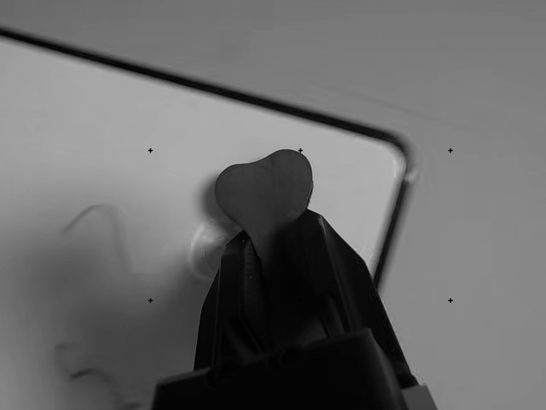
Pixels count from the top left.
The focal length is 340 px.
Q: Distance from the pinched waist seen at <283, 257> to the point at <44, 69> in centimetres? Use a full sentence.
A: The point at <44, 69> and the pinched waist seen at <283, 257> are 14.9 centimeters apart.
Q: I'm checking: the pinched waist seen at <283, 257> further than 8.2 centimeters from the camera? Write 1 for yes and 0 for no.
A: 1
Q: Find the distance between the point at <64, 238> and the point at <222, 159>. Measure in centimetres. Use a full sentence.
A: In the real scene, the point at <64, 238> and the point at <222, 159> are separated by 8.6 centimeters, point to point.
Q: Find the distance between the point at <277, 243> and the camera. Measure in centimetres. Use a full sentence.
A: The depth of the point at <277, 243> is 12.4 centimeters.
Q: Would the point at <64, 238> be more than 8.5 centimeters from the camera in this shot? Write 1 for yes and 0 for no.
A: 1
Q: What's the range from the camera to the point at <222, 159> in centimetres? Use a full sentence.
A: From the lens, the point at <222, 159> is about 16.0 centimeters away.
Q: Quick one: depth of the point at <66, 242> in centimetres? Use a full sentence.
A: The point at <66, 242> sits 16.1 centimeters from the camera.
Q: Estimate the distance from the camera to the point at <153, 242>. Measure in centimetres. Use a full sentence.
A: In this image, the depth of the point at <153, 242> is roughly 16.1 centimeters.
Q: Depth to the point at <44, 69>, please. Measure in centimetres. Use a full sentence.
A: Looking through the camera, the point at <44, 69> is about 16.3 centimeters away.
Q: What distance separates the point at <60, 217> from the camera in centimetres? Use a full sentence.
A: The scene depth at the point at <60, 217> is 16.2 centimeters.
